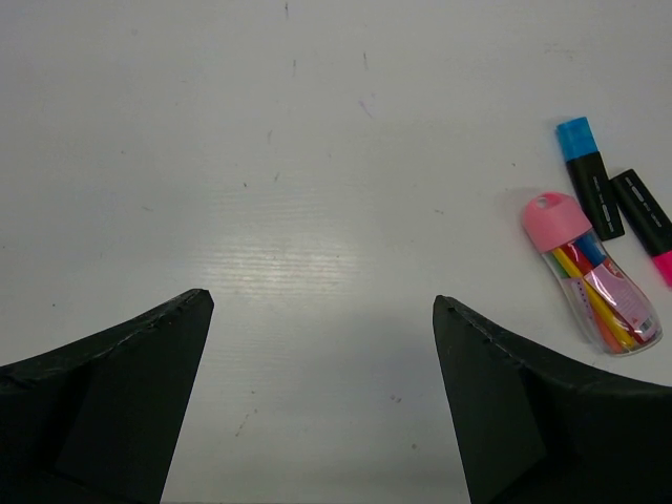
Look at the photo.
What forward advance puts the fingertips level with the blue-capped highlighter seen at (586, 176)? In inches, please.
7.3 in
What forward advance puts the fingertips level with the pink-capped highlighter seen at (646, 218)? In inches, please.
6.1 in
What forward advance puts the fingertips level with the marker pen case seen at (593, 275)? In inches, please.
4.0 in
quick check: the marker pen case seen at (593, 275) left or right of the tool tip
right
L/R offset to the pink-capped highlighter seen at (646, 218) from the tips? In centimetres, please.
right 25.9 cm
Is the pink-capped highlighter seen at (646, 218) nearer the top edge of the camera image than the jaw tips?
yes
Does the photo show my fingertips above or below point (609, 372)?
above
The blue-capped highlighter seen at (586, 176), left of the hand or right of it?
right
